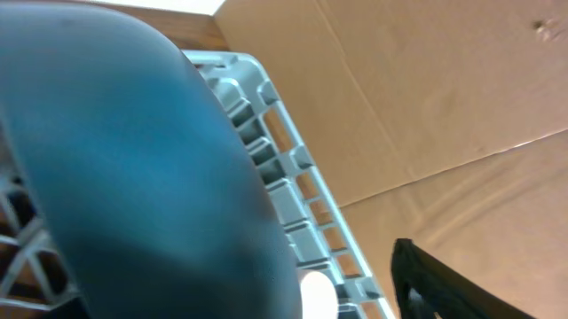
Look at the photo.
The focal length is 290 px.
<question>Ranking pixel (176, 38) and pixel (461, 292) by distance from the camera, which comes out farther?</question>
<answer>pixel (176, 38)</answer>
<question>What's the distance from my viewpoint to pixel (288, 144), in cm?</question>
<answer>40.0 cm</answer>
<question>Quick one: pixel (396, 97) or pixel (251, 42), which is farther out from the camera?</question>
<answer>pixel (251, 42)</answer>
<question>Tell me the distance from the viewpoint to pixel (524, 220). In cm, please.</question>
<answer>36.3 cm</answer>
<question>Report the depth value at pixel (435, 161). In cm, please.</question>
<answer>39.9 cm</answer>
